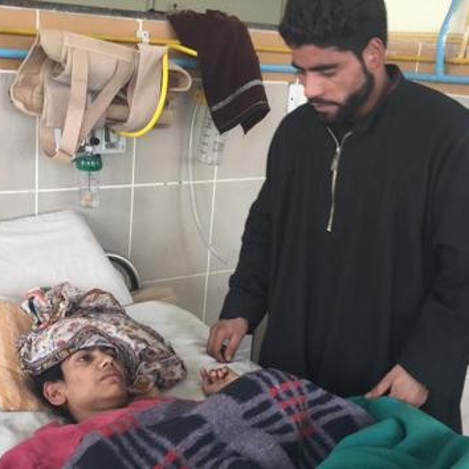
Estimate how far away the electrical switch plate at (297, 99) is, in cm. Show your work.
Edge pixels: (293, 82), (291, 111)
True size ≈ 10.5 cm
Apparent size = sqrt((293 - 291)^2 + (111 - 82)^2) = 29 px
Focal length ≈ 690 px
Distance = focal length * true size / apparent size = 690 * 10.5 / 29 = 249.8 cm
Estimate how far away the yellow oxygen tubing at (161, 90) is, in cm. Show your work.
Edge pixels: (169, 48), (121, 136)
True size ≈ 28.7 cm
Apparent size = sqrt((169 - 121)^2 + (136 - 48)^2) = 100 px
Distance = focal length * true size / apparent size = 690 * 28.7 / 100 = 198.0 cm
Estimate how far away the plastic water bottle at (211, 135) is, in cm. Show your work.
Edge pixels: (209, 114), (200, 162)
True size ≈ 16.6 cm
Apparent size = sqrt((209 - 200)^2 + (162 - 114)^2) = 49 px
Distance = focal length * true size / apparent size = 690 * 16.6 / 49 = 233.8 cm
